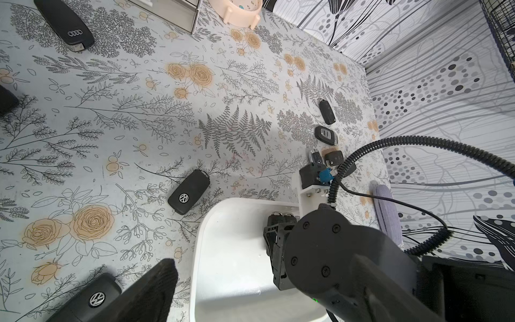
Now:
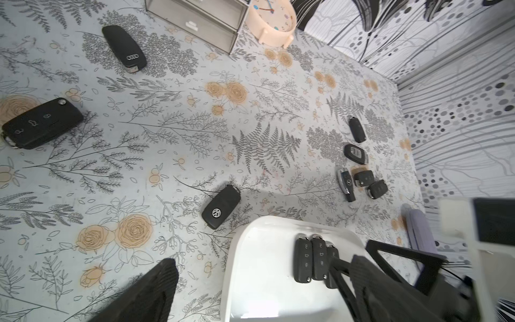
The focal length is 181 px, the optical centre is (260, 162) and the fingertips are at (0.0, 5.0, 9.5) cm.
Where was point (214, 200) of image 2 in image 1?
[181, 186]
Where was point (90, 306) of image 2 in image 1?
[46, 303]
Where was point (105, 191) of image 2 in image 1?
[54, 182]
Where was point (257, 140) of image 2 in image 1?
[226, 124]
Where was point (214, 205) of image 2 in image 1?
[181, 190]
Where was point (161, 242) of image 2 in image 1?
[124, 232]
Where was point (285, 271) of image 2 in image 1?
[258, 250]
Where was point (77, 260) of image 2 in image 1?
[26, 257]
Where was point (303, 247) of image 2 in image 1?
[275, 226]
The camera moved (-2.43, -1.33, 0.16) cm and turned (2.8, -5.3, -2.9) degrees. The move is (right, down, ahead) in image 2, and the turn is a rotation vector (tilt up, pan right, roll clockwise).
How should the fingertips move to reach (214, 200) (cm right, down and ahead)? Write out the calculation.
Same point in image 1: (181, 186)
Lens distortion: small
Corrected for the turn = (181, 186) rotated by (-2.8, 5.3, 2.9) degrees = (198, 191)
Disparity in x = 198 - 214 = -16 px
Pixels from centre = 198 - 260 = -62 px
Depth = (focal length * move right - pixels from centre * move ahead) / disparity = (181 * (-2.43) - (-62) * 0.16) / (-16) = (-439.83 - (-9.92)) / (-16) = -429.91 / (-16) = 26.9 cm
Right of the camera ≈ -6.8 cm
Down from the camera ≈ 5.4 cm
From the fingertips = (right, down, depth) - fingertips = (-6.8, 5.4, 26.9) - (0.0, 5.0, 9.5) = (-6.8, 0.4, 17.4) cm
Is that point where the fingertips would close? no
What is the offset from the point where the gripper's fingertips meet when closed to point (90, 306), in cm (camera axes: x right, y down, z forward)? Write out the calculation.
Same point in image 1: (46, 303)
Lens distortion: small
Corrected for the turn = (46, 303) rotated by (-2.8, 5.3, 2.9) degrees = (69, 293)
Disparity in x = 69 - 90 = -21 px
Pixels from centre = 69 - 260 = -191 px
Depth = (focal length * move right - pixels from centre * move ahead) / disparity = (181 * (-2.43) - (-191) * 0.16) / (-21) = (-439.83 - (-30.56)) / (-21) = -409.27 / (-21) = 19.5 cm
Right of the camera ≈ -18.4 cm
Down from the camera ≈ 14.6 cm
From the fingertips = (right, down, depth) - fingertips = (-18.4, 14.6, 19.5) - (0.0, 5.0, 9.5) = (-18.4, 9.6, 10.0) cm
Is that point where the fingertips would close? no
